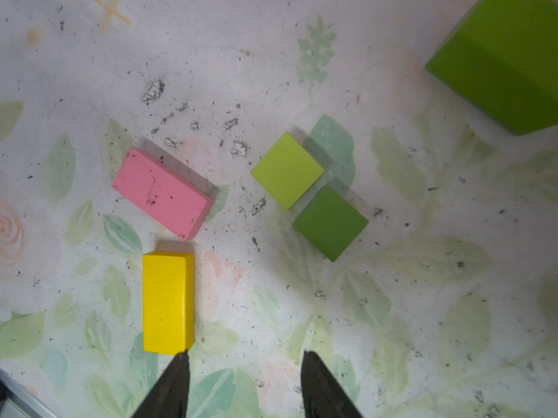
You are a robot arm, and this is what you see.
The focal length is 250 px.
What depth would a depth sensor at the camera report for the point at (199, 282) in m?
~0.162 m.
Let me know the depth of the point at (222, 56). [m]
~0.159 m.
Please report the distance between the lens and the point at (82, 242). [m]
~0.165 m.
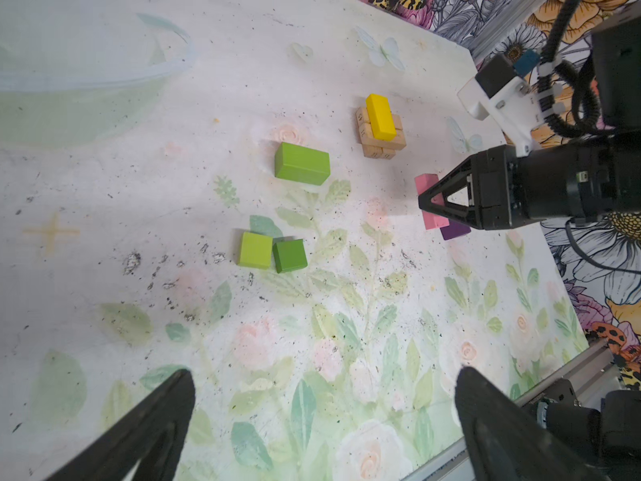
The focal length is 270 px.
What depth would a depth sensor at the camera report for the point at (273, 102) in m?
~0.353 m.
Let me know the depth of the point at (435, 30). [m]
~0.660 m.
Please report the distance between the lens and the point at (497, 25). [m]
~0.664 m.
